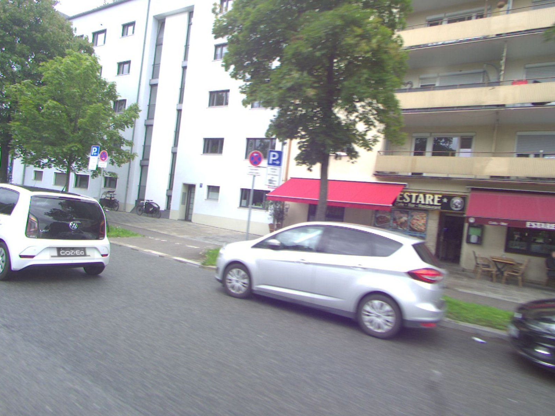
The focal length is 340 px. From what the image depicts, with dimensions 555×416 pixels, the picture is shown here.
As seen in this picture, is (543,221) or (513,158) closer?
(543,221)

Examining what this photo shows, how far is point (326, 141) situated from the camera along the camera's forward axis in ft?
25.8

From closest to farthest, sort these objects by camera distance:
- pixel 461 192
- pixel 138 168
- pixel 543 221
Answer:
1. pixel 543 221
2. pixel 461 192
3. pixel 138 168

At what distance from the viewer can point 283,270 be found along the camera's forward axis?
19.1ft

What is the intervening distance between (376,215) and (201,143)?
473 inches

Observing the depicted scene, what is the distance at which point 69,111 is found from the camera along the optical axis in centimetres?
1580

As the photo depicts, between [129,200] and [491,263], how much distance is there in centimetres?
2282

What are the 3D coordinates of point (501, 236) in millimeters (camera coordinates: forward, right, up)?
(13157, 8749, -1089)

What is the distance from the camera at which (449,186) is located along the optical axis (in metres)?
14.3

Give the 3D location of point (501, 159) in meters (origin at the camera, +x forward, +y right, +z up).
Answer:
(13.04, 8.65, 1.80)

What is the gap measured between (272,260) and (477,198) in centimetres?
1054

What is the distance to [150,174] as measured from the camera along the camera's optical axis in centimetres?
2483

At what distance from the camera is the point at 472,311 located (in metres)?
6.66

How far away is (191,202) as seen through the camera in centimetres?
2301

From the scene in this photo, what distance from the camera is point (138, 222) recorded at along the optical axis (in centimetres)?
1894

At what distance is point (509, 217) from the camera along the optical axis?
11.3 m

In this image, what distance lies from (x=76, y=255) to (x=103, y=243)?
0.49m

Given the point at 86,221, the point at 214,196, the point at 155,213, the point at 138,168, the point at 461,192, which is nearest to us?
the point at 86,221

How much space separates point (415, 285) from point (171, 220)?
19.1m

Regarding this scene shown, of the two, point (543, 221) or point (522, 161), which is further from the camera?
point (522, 161)

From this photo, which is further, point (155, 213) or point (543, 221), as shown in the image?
point (155, 213)

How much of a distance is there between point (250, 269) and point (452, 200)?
11.3 metres

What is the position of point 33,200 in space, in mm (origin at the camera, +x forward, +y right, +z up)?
(5314, -3716, 109)
